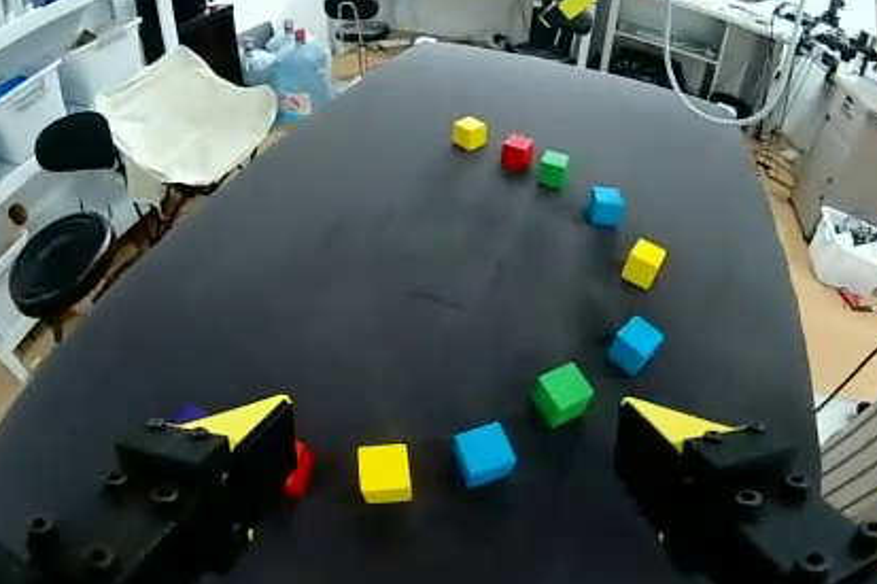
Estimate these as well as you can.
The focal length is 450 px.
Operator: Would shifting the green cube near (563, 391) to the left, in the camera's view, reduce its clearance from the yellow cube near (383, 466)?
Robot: Yes.
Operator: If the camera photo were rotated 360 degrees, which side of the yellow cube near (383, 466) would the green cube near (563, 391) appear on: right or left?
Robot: Right.
